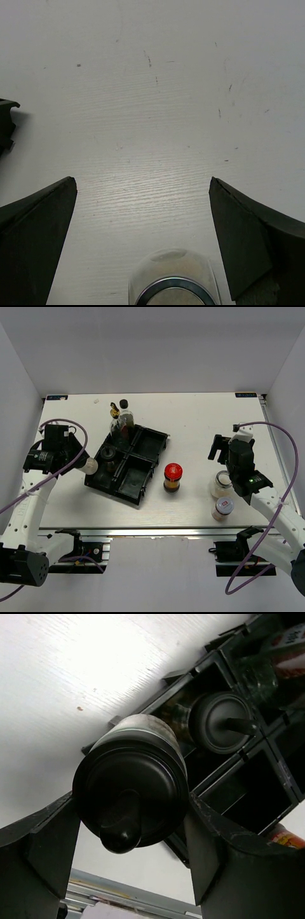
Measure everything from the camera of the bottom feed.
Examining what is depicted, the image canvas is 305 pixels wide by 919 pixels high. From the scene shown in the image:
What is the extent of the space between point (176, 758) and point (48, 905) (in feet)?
0.287

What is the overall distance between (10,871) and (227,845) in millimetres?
62

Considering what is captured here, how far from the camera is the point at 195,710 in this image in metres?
0.252

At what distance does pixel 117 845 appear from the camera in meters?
0.093

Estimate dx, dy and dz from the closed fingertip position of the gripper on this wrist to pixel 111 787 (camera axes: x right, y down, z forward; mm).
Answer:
(-9, -7, -24)

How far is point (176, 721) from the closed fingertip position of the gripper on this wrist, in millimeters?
159

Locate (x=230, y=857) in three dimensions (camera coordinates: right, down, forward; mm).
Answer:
(21, 25, 69)

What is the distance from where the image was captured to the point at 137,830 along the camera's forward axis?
0.096m

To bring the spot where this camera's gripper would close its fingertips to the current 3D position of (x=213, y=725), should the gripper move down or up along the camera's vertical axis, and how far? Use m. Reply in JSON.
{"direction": "up", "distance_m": 0.058}

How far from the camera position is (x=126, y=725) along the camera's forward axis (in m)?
0.166

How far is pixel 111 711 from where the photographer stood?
31.9 cm

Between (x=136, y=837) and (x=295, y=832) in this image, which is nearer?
(x=136, y=837)

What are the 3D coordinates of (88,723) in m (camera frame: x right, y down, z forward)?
(-0.081, -0.054, 0.313)

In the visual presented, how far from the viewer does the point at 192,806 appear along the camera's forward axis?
12.1cm

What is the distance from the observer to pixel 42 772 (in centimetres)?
31.0

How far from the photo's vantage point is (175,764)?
12.6 cm

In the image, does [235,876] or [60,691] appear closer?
[235,876]

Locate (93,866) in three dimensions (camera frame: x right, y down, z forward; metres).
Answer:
(-0.087, 0.149, 0.365)

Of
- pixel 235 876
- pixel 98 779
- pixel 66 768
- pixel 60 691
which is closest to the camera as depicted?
pixel 235 876

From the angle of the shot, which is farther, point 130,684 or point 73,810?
point 130,684

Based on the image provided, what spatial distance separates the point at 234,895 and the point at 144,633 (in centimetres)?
31.5

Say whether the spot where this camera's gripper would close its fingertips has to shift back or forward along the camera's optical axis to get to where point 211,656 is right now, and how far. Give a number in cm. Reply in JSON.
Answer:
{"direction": "forward", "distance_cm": 11.6}

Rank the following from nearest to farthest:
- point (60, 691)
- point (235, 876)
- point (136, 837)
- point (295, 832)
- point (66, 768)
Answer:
point (235, 876) → point (136, 837) → point (60, 691) → point (66, 768) → point (295, 832)

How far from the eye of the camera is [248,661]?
1.063ft

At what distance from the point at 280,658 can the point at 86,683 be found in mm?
228

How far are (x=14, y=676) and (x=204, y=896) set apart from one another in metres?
0.294

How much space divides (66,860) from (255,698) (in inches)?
10.86
